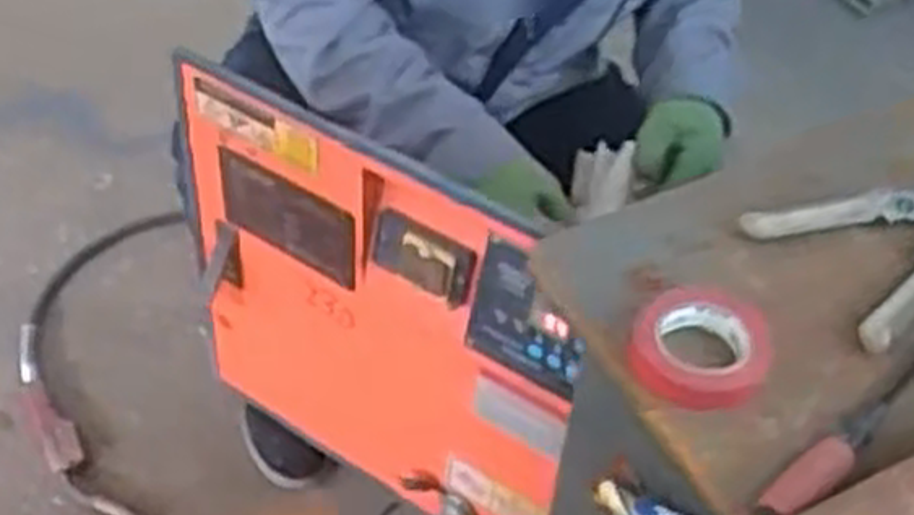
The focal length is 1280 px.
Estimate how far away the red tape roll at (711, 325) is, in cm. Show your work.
Edge pixels: (626, 348), (772, 348)
Real size: about 8.2 cm
Apparent size = 772 - 626 = 146 px
Depth = focal length * real size / apparent size = 1280 * 8.2 / 146 = 71.9 cm
